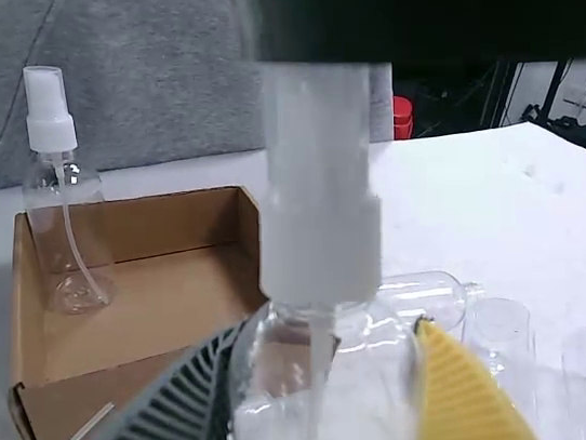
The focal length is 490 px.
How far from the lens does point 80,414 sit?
0.741 feet

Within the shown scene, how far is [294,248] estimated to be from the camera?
84 millimetres

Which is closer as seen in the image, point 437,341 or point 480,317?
point 437,341

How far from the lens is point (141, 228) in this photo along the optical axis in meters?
0.342

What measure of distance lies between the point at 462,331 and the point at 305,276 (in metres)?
0.232

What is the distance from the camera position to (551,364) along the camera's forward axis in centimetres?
27.5

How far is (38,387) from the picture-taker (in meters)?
0.215

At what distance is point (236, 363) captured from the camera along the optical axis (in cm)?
9.8

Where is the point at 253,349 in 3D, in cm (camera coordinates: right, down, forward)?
(-0.8, 2.6, 9.7)

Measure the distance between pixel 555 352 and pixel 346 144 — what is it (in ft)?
0.864

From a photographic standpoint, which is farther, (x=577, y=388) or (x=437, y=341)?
(x=577, y=388)

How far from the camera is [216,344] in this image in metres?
0.105

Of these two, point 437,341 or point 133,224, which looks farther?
point 133,224

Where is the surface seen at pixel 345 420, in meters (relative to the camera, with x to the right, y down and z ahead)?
(0.010, 0.038, 0.092)

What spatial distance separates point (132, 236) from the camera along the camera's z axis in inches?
13.44

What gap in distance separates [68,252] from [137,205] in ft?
0.180
